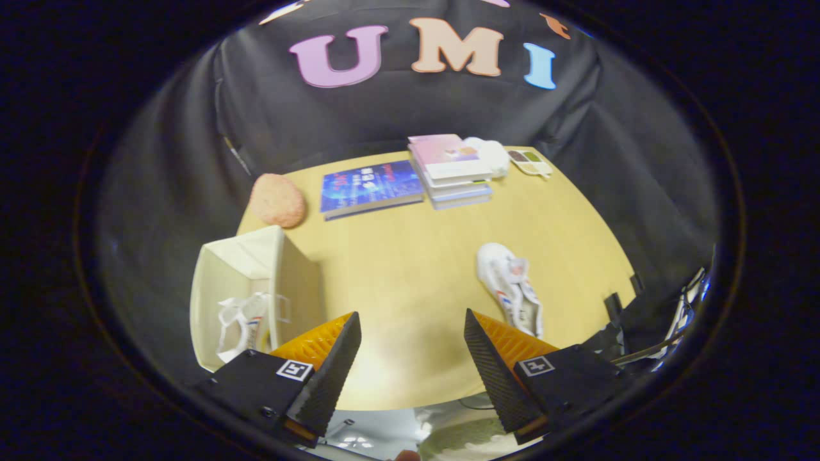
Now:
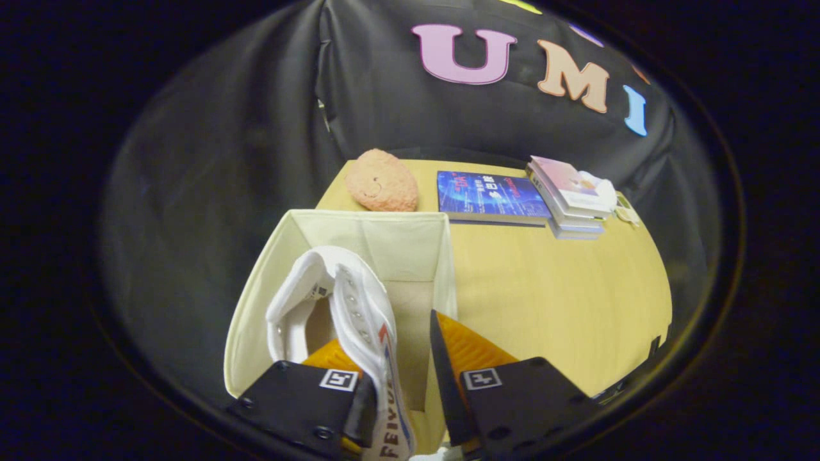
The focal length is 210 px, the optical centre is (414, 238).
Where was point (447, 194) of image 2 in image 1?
[327, 195]
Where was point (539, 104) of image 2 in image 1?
[422, 84]
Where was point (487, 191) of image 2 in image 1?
[362, 183]
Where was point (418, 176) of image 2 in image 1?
[309, 184]
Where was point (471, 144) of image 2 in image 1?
[360, 138]
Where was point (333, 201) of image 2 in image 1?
[251, 222]
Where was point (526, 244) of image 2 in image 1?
[401, 222]
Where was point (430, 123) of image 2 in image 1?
[319, 130]
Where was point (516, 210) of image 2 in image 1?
[386, 195]
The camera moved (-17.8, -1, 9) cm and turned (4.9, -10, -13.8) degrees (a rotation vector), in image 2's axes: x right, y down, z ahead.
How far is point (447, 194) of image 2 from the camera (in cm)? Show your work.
Match in image 1: (327, 195)
Lens distortion: too large to triangulate
Depth by eye ≈ 45.2 cm
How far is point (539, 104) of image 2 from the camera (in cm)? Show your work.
Match in image 1: (422, 84)
Lens distortion: too large to triangulate
Depth by eye ≈ 47.5 cm
